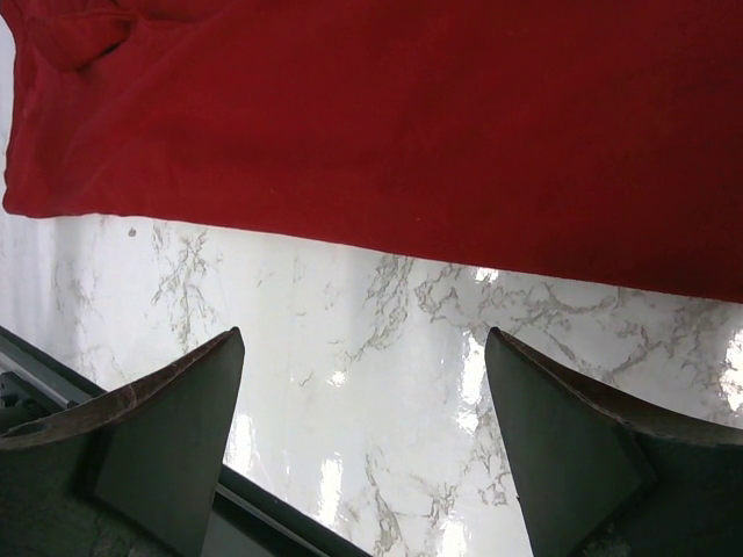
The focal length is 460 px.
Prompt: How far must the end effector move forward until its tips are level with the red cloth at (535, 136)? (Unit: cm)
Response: about 6.4 cm

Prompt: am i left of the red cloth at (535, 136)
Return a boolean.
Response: true

